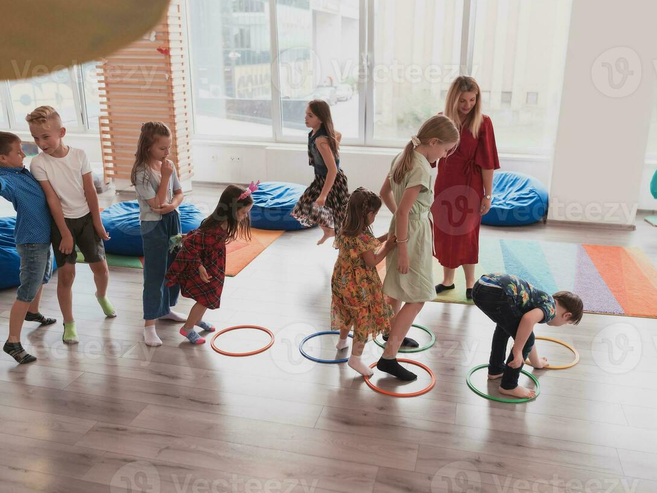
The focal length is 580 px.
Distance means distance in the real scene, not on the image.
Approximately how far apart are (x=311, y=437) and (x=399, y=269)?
90 cm

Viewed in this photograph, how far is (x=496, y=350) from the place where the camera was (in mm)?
3008

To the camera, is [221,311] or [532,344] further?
[221,311]

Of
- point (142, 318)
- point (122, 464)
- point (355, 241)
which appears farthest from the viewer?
point (142, 318)

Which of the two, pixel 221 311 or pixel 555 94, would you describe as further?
pixel 555 94

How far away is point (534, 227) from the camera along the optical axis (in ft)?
19.0

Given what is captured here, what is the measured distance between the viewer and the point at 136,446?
2.58 meters

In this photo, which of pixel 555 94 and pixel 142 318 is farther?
pixel 555 94

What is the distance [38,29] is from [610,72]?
5935 millimetres

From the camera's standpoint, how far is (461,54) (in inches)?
255

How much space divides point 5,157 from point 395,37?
491 cm

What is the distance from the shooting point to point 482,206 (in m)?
3.82

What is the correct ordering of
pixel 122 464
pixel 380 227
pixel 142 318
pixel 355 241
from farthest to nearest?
pixel 380 227 > pixel 142 318 > pixel 355 241 > pixel 122 464

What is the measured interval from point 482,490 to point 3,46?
238 cm

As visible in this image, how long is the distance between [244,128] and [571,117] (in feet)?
13.2

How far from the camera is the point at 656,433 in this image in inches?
104

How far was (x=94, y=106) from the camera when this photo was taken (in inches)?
318

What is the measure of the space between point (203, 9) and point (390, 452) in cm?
633

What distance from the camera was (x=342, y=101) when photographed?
7.10 m

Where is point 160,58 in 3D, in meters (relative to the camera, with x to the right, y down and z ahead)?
(-1.94, -2.18, 6.66)

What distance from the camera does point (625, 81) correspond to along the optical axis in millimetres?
5326

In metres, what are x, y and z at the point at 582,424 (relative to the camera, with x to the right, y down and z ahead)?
(1.19, 0.83, 2.72)

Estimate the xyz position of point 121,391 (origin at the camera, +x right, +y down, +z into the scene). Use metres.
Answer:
(-1.05, 0.74, 2.99)
